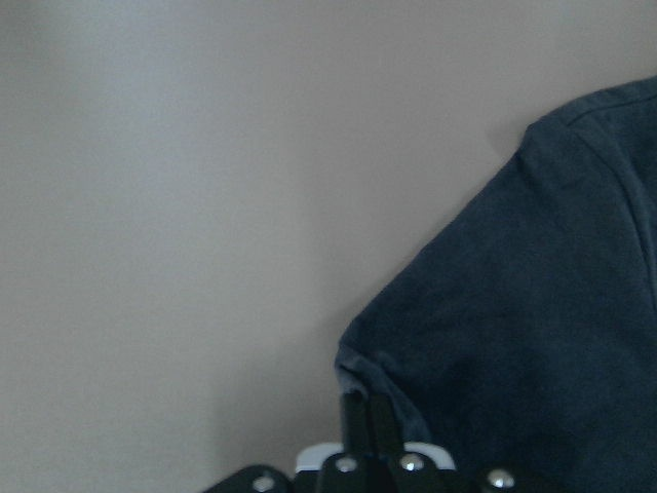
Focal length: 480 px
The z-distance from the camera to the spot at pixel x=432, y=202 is 22.5 cm.
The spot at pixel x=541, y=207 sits 23.4 cm from the camera.
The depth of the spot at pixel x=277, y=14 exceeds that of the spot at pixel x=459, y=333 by 4.3 cm.
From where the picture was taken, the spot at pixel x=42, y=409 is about 16.7 cm away.
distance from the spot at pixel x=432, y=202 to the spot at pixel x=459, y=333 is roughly 6.2 cm
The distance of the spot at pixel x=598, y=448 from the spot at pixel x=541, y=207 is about 10.9 cm.
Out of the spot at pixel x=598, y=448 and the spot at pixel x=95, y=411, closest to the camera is the spot at pixel x=95, y=411.
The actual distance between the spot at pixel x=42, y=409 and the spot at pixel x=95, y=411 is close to 1.8 cm.
